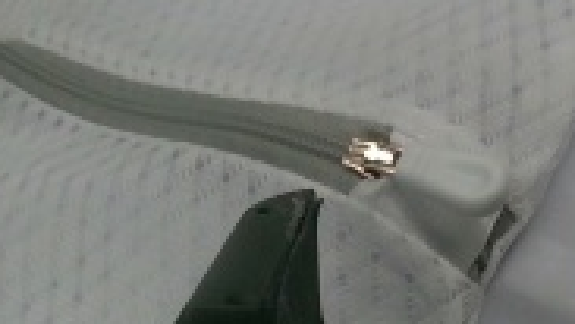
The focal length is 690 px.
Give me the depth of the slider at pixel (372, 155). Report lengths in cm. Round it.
12 cm
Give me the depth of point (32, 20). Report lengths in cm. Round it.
22 cm
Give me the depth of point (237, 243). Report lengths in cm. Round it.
8 cm
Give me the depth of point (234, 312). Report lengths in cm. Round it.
7 cm
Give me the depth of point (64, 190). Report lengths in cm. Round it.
17 cm
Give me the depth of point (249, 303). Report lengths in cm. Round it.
7 cm
